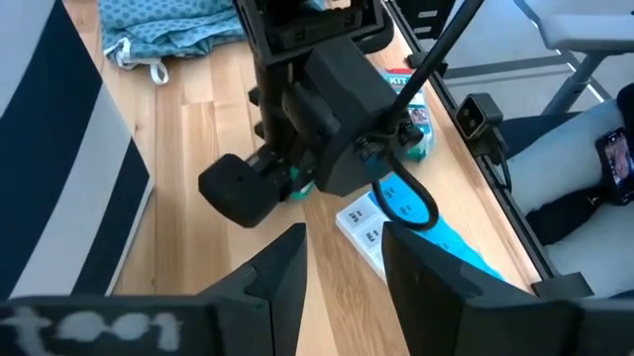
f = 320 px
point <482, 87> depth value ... 1743 millimetres
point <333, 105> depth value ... 165 millimetres
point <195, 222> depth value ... 360 millimetres
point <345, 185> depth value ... 200 millimetres
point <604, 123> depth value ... 719 millimetres
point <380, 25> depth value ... 195 millimetres
